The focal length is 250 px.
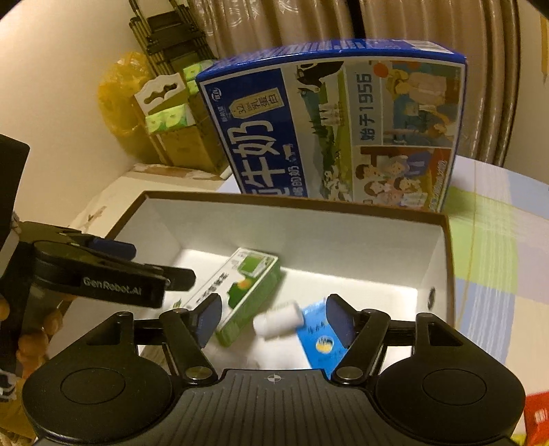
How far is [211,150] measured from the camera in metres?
1.07

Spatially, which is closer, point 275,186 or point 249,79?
point 249,79

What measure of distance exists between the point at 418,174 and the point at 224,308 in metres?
0.26

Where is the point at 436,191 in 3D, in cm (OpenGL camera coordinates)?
(20.4, 5.6, -27.2)

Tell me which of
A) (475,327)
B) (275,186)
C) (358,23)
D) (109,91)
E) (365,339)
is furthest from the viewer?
(109,91)

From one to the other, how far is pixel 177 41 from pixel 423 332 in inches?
75.12

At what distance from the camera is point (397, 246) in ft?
0.70

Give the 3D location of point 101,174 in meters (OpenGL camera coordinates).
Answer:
(-1.059, 0.381, -1.296)

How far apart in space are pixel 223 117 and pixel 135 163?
1.50m

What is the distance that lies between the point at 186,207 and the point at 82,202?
1440 mm

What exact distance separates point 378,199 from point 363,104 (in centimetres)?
12.8

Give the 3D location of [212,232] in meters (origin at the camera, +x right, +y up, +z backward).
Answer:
(-0.075, 0.004, -0.311)

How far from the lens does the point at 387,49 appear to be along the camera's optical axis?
0.17 meters

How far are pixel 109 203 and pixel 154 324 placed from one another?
1421mm

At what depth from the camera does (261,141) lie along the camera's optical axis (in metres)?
0.28

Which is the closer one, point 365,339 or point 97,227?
point 365,339

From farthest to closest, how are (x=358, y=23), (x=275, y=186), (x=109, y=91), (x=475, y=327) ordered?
(x=109, y=91), (x=358, y=23), (x=275, y=186), (x=475, y=327)

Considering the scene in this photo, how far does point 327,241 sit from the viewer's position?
9.66 inches

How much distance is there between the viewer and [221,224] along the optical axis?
0.954 ft

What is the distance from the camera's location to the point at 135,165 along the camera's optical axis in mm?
1436

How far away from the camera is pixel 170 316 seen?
0.294 feet

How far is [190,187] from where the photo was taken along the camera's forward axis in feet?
3.47

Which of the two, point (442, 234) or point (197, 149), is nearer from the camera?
point (442, 234)
